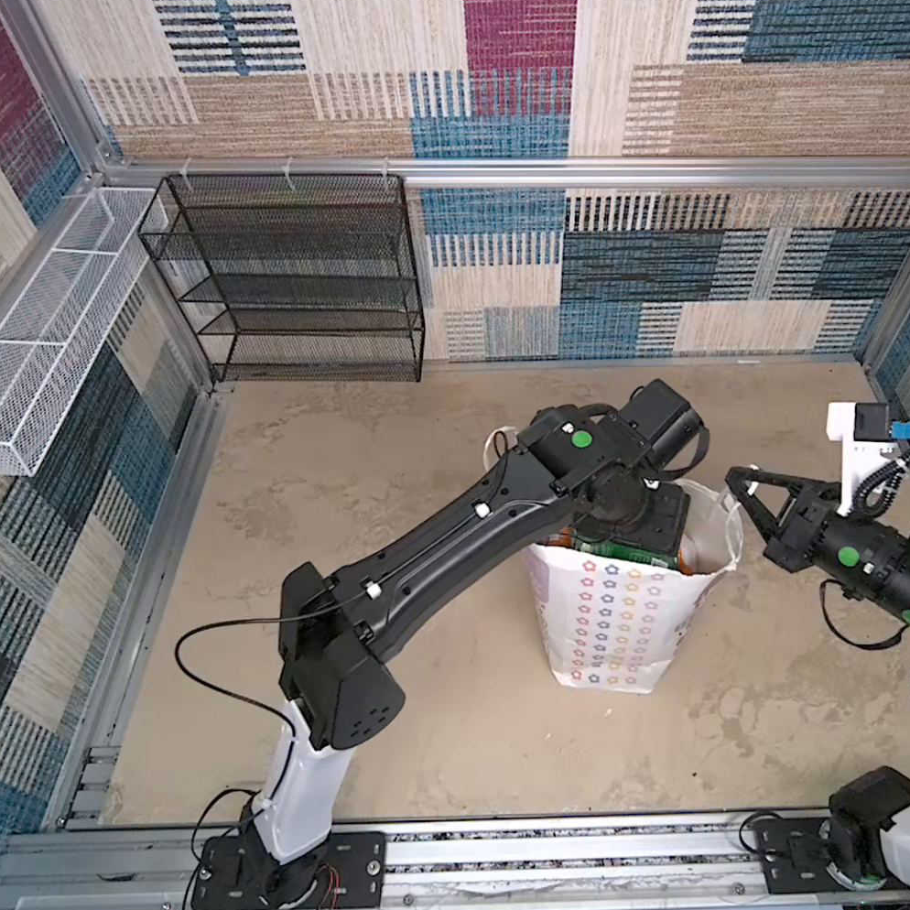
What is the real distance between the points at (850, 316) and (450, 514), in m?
1.005
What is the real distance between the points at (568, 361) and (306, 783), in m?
0.875
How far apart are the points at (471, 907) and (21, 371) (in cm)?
74.8
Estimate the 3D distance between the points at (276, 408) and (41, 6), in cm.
60.4
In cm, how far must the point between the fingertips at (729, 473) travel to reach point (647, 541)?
10.1
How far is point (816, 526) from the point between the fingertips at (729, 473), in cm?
11.1
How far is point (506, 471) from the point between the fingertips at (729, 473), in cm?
23.0
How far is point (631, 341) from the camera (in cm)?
126.2
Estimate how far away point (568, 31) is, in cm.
84.7
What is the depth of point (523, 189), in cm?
102.9
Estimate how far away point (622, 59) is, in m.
0.878
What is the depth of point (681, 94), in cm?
91.6
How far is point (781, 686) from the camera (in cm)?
87.9
